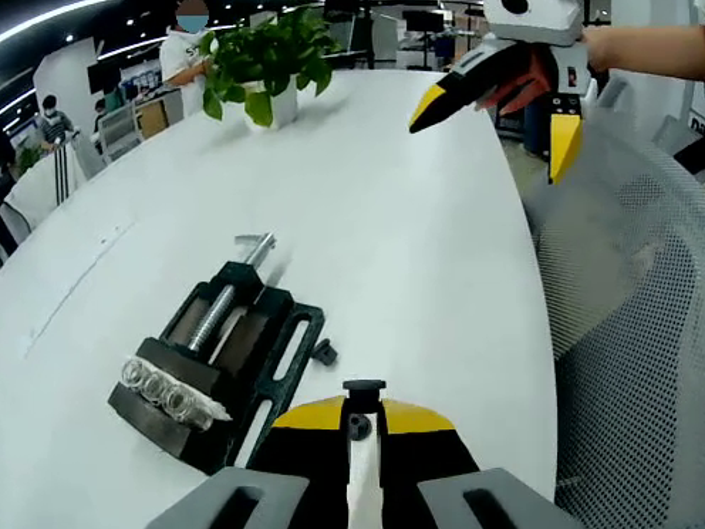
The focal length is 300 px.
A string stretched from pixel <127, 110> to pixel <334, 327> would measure 3.376 m.
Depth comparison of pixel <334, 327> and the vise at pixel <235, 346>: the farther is pixel <334, 327>.
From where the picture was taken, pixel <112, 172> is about 0.685 m away.
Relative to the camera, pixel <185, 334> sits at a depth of 0.199 m.
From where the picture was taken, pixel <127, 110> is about 2.110 m away.
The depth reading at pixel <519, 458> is 0.137 m.
